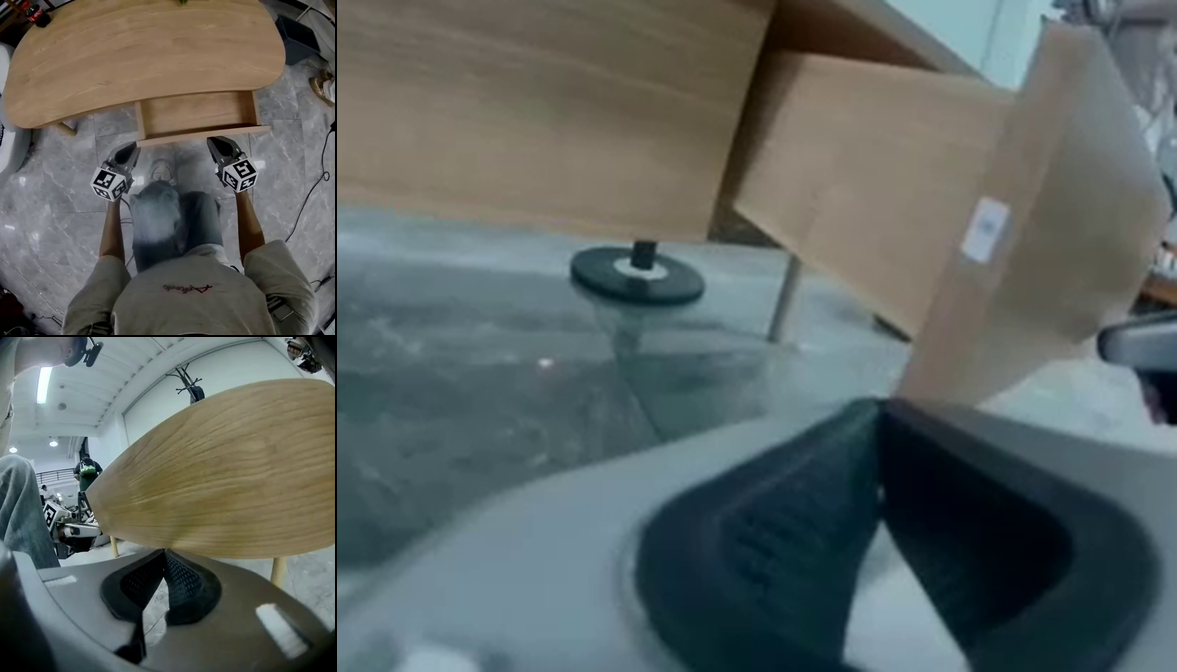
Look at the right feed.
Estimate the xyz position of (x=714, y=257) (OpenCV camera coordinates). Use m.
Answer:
(-0.127, -0.221, 1.259)

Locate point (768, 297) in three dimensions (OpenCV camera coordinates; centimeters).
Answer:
(2.6, -9.1, 105.7)

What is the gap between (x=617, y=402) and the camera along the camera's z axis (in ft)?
1.893

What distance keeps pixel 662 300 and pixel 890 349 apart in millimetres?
473

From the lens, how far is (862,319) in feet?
3.414

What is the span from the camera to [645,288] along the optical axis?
0.865 metres

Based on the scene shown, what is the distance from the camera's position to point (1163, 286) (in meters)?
1.536

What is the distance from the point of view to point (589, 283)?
83.5 centimetres

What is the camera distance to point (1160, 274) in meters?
1.532

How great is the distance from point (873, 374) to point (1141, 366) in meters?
0.576

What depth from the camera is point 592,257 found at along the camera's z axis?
36.38 inches

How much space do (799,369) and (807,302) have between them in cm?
36.3

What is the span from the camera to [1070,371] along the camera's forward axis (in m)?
0.914

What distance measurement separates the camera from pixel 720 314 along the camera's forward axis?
2.936 feet

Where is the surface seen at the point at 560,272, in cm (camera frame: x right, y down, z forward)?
(-40.3, -11.3, 88.2)
